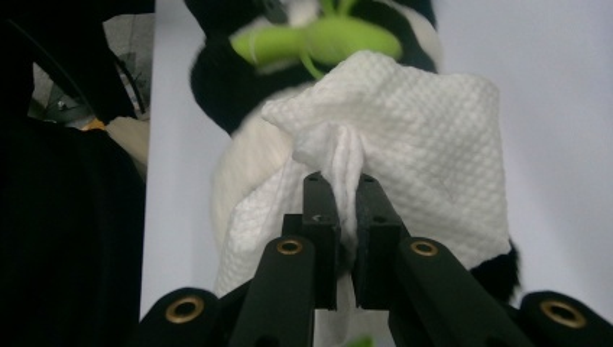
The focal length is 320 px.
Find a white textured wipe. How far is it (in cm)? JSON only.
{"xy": [392, 122], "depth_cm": 10.5}
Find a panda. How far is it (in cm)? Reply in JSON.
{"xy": [234, 86], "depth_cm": 16.1}
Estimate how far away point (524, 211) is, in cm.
20.7
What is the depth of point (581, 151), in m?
0.223
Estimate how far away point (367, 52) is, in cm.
11.6
